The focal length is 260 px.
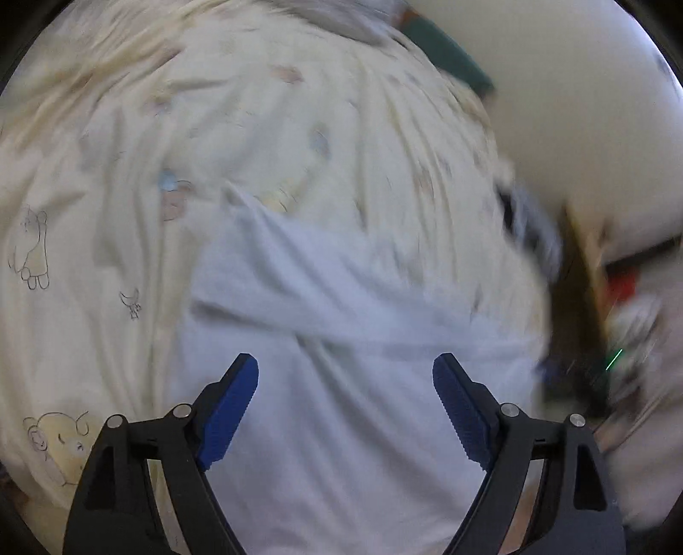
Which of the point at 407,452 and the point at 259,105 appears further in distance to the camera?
the point at 259,105

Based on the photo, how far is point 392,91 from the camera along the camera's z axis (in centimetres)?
47.1

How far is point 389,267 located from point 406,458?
7.30 inches

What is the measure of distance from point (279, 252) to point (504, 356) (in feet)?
1.160

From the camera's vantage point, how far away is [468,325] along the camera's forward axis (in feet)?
0.991

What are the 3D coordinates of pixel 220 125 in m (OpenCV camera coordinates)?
(-0.126, -0.168, 0.218)

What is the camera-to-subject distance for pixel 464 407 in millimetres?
73

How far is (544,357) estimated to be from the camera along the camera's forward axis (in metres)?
0.435

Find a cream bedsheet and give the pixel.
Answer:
[106,213]

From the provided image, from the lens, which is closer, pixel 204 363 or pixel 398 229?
pixel 204 363

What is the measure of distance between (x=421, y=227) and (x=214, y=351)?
27.1 centimetres

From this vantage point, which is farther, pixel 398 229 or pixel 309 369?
pixel 398 229

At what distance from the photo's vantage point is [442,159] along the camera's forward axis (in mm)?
442

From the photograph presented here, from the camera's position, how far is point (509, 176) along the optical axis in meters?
0.683

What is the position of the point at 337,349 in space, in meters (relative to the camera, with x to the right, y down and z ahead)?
(-0.002, 0.049, 0.197)

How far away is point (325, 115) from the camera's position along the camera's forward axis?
0.306 m

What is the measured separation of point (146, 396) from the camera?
0.378 ft

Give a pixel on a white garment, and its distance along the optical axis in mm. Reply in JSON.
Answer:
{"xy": [341, 341], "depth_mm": 201}

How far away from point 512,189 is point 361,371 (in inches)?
26.85
